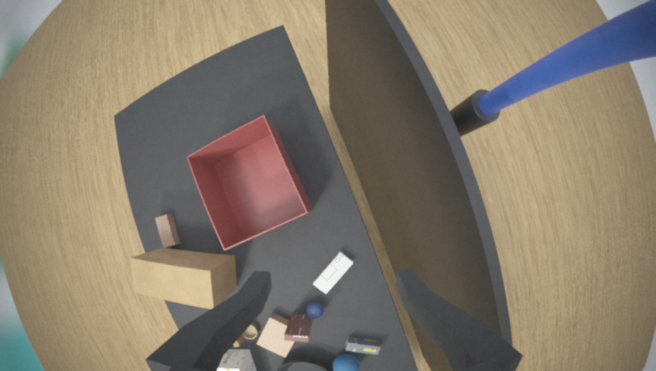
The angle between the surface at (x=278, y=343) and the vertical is 90 degrees.
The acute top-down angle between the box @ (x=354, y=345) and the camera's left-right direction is 13 degrees.
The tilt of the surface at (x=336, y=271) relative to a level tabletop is 0 degrees.
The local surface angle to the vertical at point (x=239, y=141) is 0 degrees.
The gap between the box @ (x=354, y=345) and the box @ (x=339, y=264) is 0.135 m.
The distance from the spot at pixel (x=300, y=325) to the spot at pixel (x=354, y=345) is 0.144 m.
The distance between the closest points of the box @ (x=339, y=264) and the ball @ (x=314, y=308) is 0.027 m.
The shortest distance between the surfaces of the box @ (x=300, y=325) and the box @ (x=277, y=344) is 0.006 m.
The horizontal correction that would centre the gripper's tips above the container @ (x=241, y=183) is 0.177 m.
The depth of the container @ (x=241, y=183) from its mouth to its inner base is 0.122 m.
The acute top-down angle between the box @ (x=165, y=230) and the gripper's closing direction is 74 degrees.
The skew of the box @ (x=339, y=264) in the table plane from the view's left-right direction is 51 degrees.
